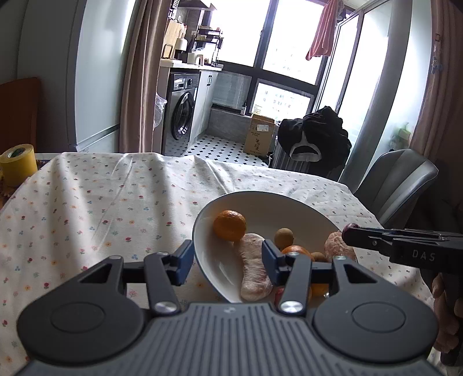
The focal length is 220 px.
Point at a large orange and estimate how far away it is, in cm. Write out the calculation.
Pixel: (229, 226)
Endpoints: (213, 222), (245, 229)
Span in the image = √((245 - 213)² + (229 - 222)²) = 33 px
Physical span ≈ 3.8 cm
Distance from the camera = focal length × physical span / span in the image = 220 × 3.8 / 33 = 25.3 cm
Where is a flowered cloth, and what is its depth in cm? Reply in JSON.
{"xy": [87, 208], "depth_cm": 25.6}
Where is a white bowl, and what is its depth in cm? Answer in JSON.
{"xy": [267, 212], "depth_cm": 30.5}
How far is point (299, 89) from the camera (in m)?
2.40
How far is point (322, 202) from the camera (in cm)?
41.7
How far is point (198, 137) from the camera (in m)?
2.63
